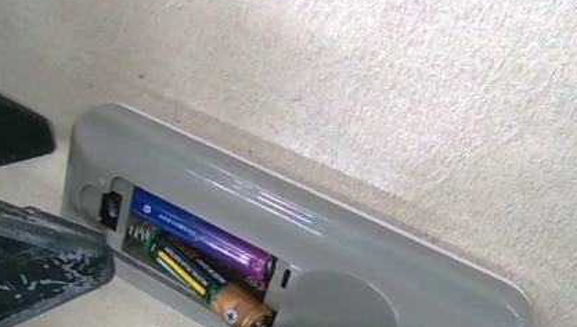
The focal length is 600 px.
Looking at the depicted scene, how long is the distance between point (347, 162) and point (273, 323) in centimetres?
4.5

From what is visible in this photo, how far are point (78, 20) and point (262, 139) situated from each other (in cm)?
6.9

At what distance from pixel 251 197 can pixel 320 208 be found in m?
0.017

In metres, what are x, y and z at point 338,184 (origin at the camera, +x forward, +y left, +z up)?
(0.159, -0.013, -0.006)

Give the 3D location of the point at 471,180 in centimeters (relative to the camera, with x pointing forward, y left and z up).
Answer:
(14.5, -4.3, -0.4)

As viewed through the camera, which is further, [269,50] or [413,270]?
[269,50]

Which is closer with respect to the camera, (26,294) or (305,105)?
(26,294)

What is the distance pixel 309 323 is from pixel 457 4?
0.080 meters

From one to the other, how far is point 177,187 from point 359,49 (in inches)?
2.23

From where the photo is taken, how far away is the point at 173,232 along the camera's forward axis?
15.9 cm

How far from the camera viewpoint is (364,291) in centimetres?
13.9

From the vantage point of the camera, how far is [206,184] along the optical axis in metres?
0.153

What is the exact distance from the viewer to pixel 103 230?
0.553ft

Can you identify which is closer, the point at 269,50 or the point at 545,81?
the point at 545,81

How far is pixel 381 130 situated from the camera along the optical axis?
15.1cm

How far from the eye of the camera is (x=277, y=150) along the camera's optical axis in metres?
0.164

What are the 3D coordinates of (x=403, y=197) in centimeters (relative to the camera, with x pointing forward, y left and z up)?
(15.3, -2.9, -0.9)

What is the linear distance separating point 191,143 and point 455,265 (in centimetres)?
7.5

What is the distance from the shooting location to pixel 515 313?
132 mm

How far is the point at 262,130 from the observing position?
165 millimetres

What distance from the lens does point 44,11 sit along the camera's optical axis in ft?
0.614
